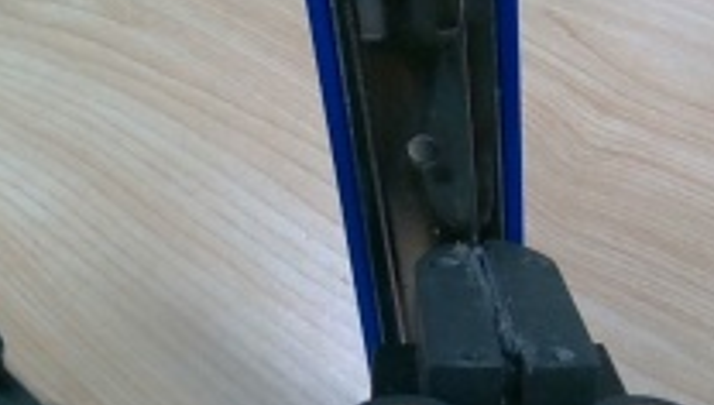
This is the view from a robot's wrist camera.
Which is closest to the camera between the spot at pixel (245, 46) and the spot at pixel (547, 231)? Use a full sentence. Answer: Of the spot at pixel (245, 46) and the spot at pixel (547, 231), the camera is closer to the spot at pixel (547, 231).
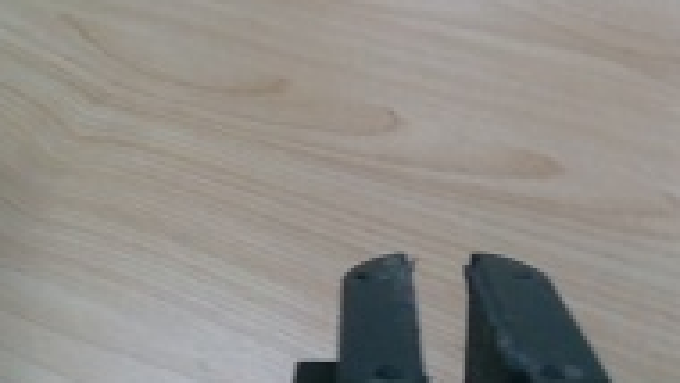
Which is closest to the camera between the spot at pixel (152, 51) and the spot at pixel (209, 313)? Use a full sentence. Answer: Of the spot at pixel (152, 51) and the spot at pixel (209, 313), the camera is closer to the spot at pixel (209, 313).
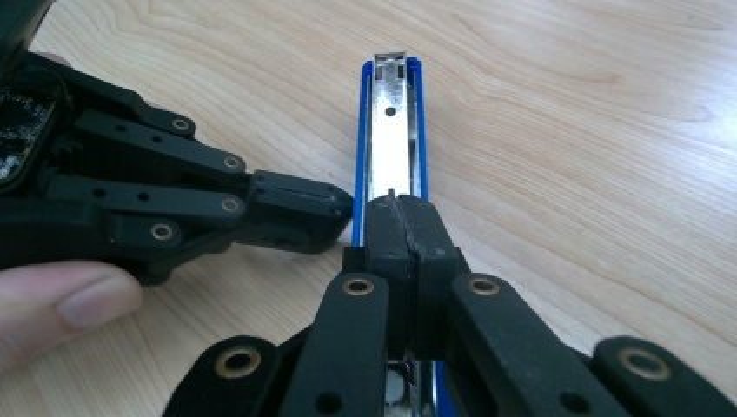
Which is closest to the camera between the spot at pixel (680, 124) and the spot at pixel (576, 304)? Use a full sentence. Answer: Of the spot at pixel (680, 124) and the spot at pixel (576, 304), the camera is closer to the spot at pixel (576, 304).
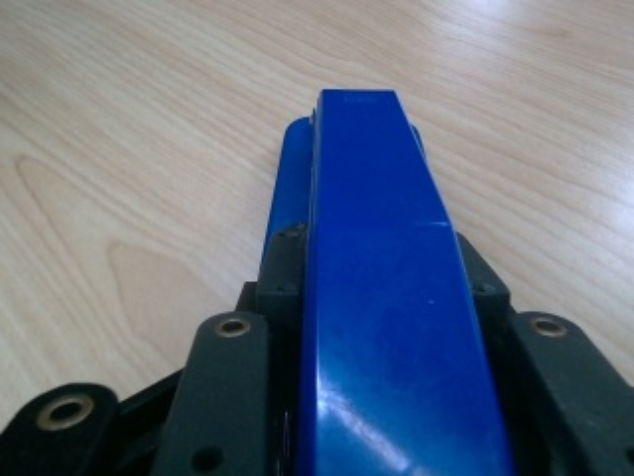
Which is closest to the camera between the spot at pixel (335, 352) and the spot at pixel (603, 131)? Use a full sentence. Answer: Of the spot at pixel (335, 352) and the spot at pixel (603, 131), the camera is closer to the spot at pixel (335, 352).
